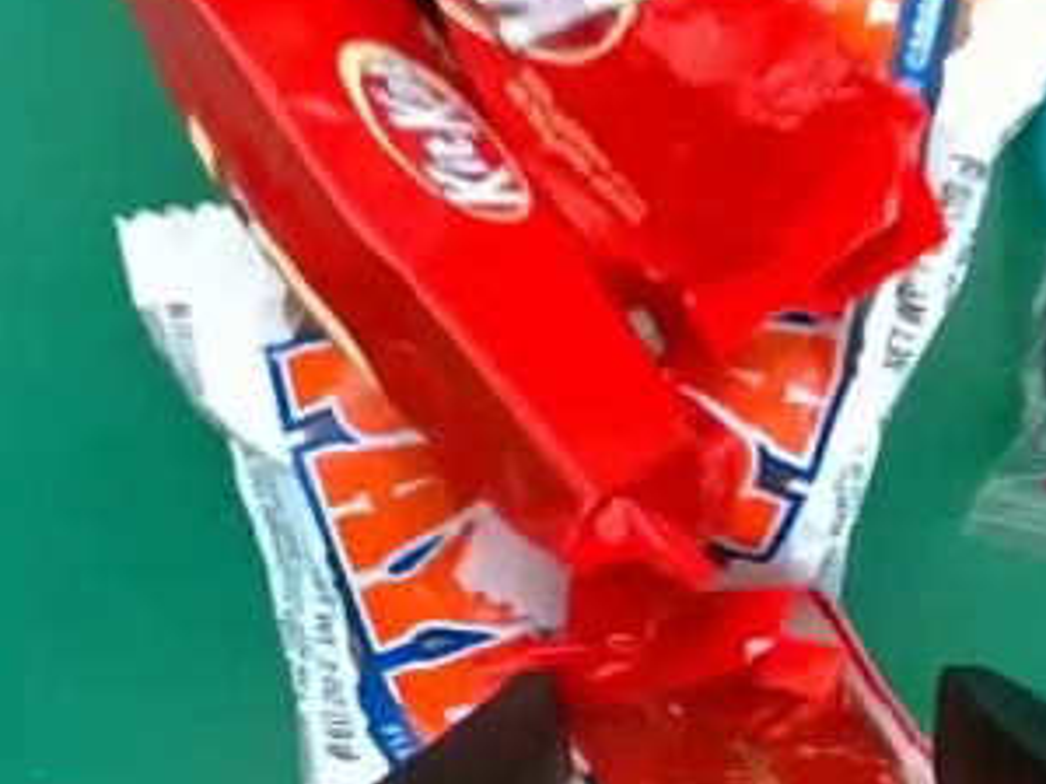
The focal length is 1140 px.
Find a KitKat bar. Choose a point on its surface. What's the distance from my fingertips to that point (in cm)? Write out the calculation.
Where the fingertips would meet: at (749, 737), depth ≈ 10.9 cm
KitKat bar: at (435, 264), depth ≈ 9.0 cm
Ahead = object depth − fingertip depth = 9.0 − 10.9 = -1.9 cm
Right of the fingertips ≈ -2.7 cm
Down from the fingertips ≈ -4.1 cm
Total distance = √(ahead² + right² + down²) = √((-1.9)² + (-2.7)² + (-4.1)²) = 5.3 cm
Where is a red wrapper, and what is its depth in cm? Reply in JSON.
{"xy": [715, 134], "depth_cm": 9.5}
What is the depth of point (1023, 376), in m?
0.13
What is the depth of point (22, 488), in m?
0.13
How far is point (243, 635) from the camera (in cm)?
13.4
